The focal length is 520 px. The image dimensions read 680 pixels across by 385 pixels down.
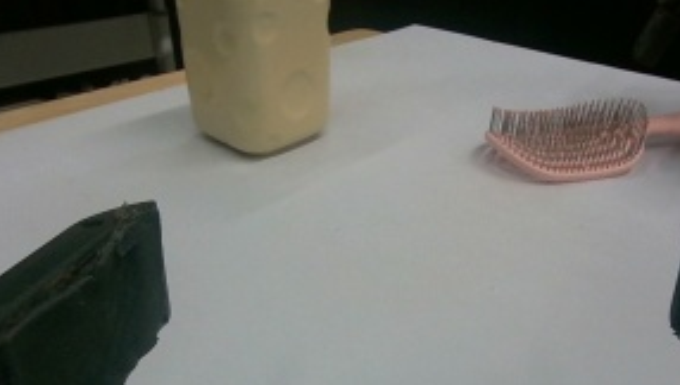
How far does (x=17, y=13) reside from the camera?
5.464 ft

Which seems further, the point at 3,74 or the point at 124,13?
the point at 124,13

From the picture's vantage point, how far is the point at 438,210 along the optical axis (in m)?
0.31

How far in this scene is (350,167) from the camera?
1.172 feet

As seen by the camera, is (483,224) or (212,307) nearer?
(212,307)

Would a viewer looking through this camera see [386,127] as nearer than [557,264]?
No

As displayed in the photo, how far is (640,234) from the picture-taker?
0.956 feet

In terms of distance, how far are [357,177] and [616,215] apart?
166mm

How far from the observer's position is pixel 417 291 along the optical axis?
0.25 m

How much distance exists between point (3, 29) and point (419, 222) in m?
1.80

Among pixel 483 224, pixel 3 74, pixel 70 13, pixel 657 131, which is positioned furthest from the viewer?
pixel 70 13

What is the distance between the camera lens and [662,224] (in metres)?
0.30

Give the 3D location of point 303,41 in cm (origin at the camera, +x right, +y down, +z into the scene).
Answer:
(-2.3, -9.9, 34.3)

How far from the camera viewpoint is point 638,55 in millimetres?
403

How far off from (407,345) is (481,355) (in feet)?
0.10

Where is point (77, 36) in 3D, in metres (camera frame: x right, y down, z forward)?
(-0.820, -0.488, 1.675)

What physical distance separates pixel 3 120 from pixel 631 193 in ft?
1.68

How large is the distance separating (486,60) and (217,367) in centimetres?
49.5

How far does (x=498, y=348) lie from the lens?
216 millimetres

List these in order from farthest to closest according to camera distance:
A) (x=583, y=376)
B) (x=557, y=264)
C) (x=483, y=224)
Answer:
1. (x=483, y=224)
2. (x=557, y=264)
3. (x=583, y=376)

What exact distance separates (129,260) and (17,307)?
0.77 inches

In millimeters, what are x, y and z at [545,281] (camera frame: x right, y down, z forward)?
(104, 45, 254)

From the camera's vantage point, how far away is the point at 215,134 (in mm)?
374
